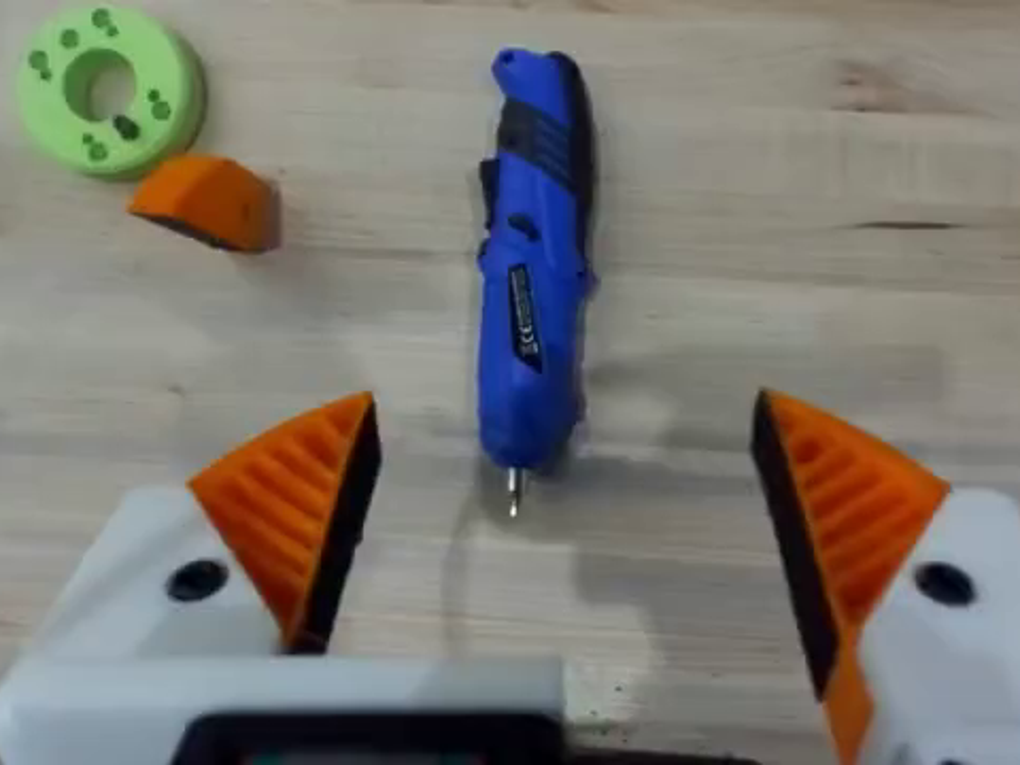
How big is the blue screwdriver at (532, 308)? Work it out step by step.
Actual size: about 20.0 cm
Endpoints: (526, 471), (542, 52)
Size in the image = sqrt((542 - 526)^2 + (471 - 52)^2) = 419 px
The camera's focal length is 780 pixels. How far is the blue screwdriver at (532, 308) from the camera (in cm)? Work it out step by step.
Distance from the camera = focal length * actual size / size in the image = 780 * 20.0 / 419 = 37.2 cm
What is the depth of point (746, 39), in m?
0.404
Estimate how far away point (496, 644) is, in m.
0.400
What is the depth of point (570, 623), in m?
0.399
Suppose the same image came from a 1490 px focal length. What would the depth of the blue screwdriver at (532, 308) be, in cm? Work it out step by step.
Distance from the camera = focal length * actual size / size in the image = 1490 * 20.0 / 419 = 71.1 cm
